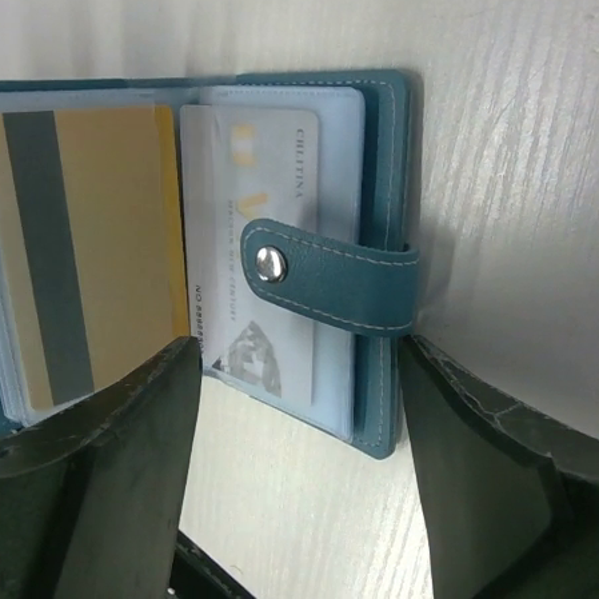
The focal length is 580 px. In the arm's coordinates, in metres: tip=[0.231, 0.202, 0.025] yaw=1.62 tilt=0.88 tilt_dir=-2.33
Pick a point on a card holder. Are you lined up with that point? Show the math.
Card holder: at (368, 308)
Spot straight below the gripper: (313, 339)
Offset right in the image ≈ 0.021 m
Offset up in the image ≈ 0.015 m
Image right, in the arm's axes = (cos(yaw), sin(yaw)) = (cos(1.62), sin(1.62)) = (-0.049, 0.999)
Image up, in the arm's axes = (-sin(yaw), cos(yaw)) = (-0.999, -0.049)
Move = offset right · image right + offset up · image up = 0.021 · (-0.049, 0.999) + 0.015 · (-0.999, -0.049) = (-0.016, 0.020) m
Goal = tip + move = (0.231, 0.202) + (-0.016, 0.020) = (0.215, 0.222) m
Distance to move = √((-0.016)² + 0.020²) = 0.026 m
Lined up (within 0.02 m)? 0.026 ≥ 0.02, so no
